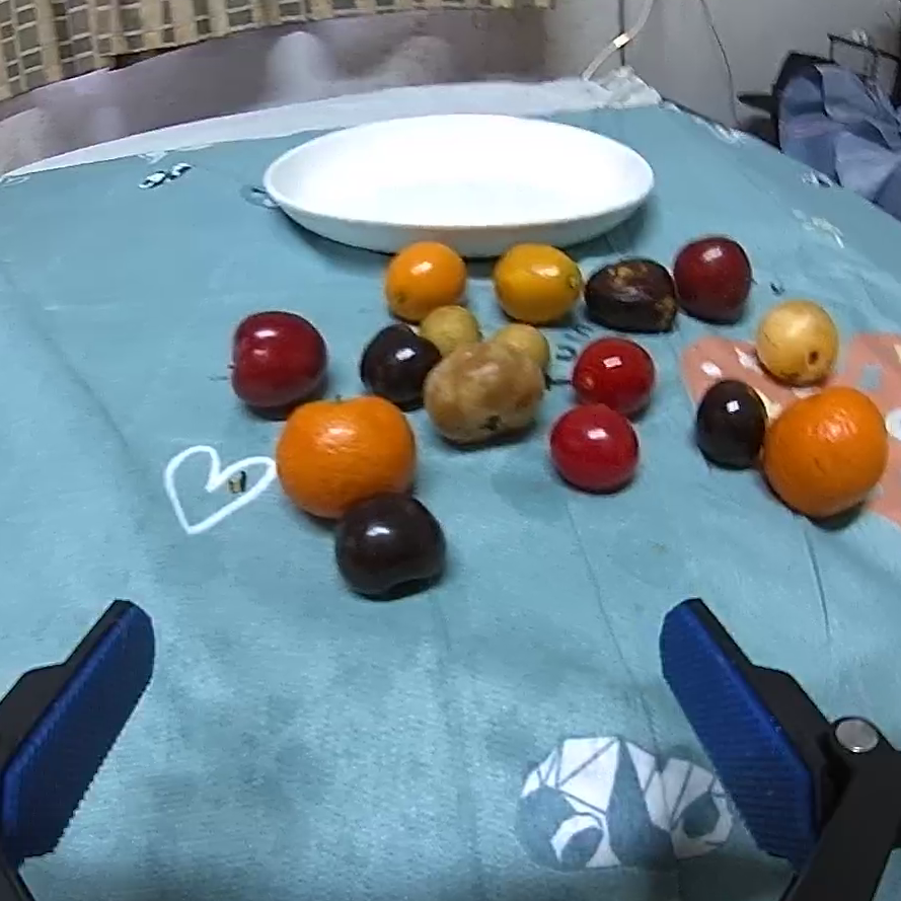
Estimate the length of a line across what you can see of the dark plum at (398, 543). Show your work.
Real size ~ 3.1 cm
Opposite edges: (337, 563), (442, 530)
Apparent size = sqrt((442 - 337)**2 + (563 - 530)**2) = 110 px
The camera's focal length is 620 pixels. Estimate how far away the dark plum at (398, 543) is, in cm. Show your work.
Depth = focal length * real size / apparent size = 620 * 3.1 / 110 = 17.5 cm
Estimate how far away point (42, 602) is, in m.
0.171
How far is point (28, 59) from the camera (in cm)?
82.9
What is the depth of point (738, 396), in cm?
19.3
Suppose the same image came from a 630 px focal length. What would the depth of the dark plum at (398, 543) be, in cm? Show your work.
Depth = focal length * real size / apparent size = 630 * 3.1 / 110 = 17.8 cm
